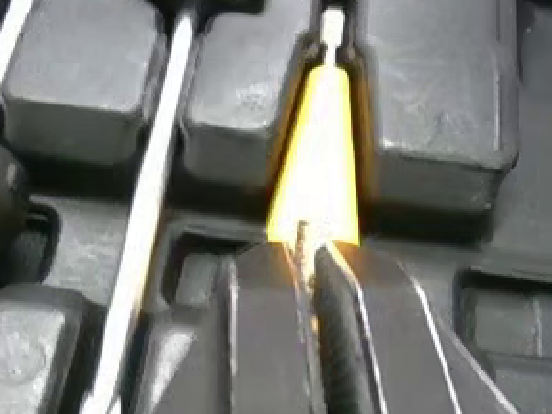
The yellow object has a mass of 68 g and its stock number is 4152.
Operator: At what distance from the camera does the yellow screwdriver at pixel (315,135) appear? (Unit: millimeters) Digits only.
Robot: 115
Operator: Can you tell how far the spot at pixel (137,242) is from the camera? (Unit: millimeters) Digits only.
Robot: 107
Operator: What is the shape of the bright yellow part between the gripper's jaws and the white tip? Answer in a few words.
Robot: Tapered, like a cone
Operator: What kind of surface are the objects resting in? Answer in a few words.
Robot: A dark molded tray
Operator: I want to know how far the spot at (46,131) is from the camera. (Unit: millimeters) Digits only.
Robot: 114
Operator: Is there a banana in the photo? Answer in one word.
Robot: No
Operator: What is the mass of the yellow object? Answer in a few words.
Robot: 68 g
